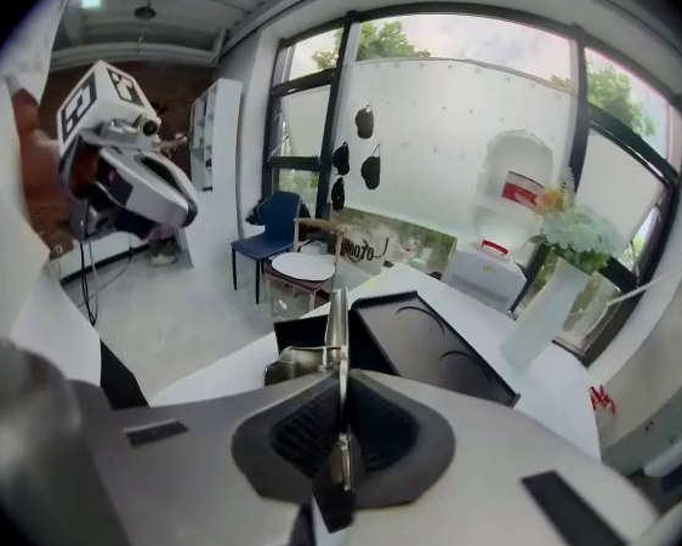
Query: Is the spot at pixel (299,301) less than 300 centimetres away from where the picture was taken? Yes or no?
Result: Yes
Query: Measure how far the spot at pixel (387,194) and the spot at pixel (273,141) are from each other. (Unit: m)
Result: 1.472 metres
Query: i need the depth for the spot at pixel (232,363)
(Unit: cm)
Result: 23.1 centimetres
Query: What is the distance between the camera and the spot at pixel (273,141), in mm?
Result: 1732 millimetres
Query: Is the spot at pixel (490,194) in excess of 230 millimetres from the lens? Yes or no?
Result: Yes
